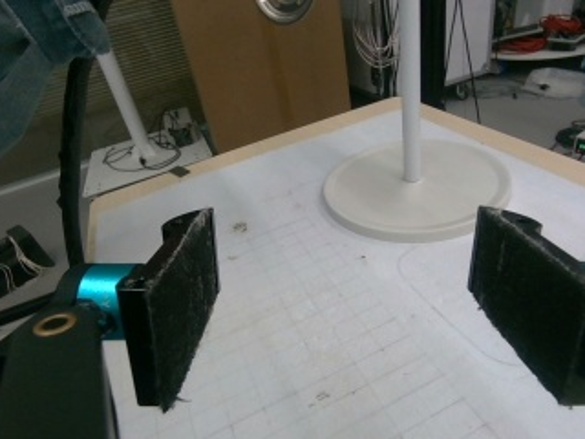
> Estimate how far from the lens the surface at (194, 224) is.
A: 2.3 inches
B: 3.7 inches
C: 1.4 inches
B
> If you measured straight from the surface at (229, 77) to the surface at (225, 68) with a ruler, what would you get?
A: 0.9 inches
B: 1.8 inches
B
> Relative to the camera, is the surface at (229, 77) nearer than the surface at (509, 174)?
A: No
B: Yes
A
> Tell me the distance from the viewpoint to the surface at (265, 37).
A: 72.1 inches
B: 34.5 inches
A
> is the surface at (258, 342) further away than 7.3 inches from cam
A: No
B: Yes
B
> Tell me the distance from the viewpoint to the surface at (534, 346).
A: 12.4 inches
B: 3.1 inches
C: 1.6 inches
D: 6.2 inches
B
